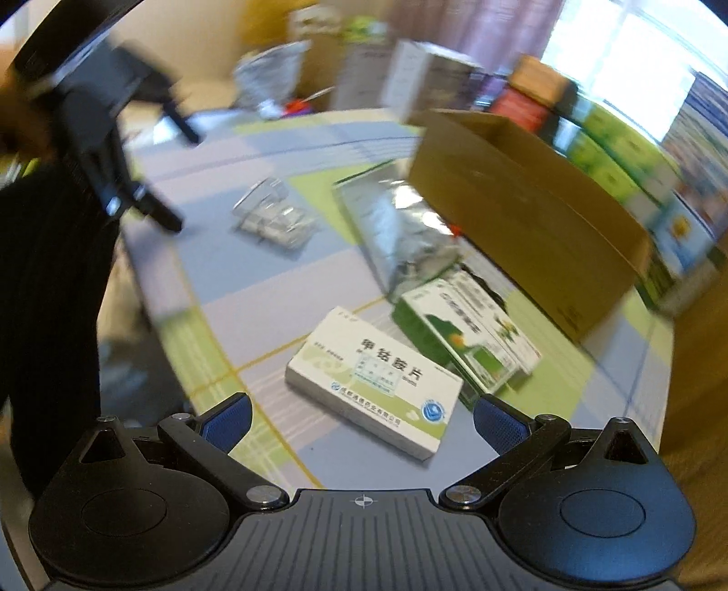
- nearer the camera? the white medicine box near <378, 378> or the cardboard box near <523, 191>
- the white medicine box
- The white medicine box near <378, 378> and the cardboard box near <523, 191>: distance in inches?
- about 11.0 inches
